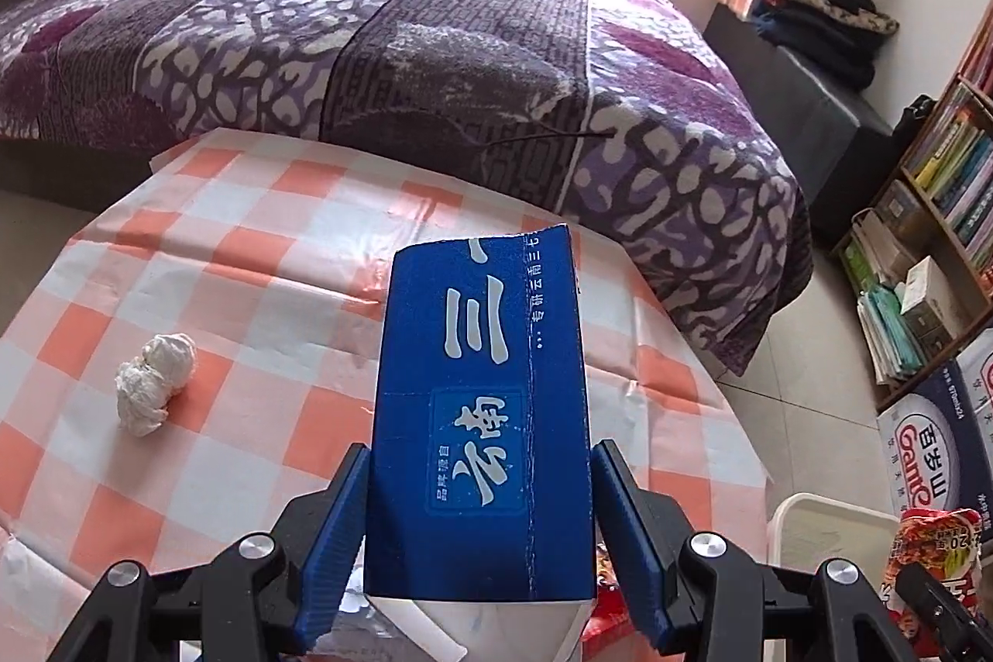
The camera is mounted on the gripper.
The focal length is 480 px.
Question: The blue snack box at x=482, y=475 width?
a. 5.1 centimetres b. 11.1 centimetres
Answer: a

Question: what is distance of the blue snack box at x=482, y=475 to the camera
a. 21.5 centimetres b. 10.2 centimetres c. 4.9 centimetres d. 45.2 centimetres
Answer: b

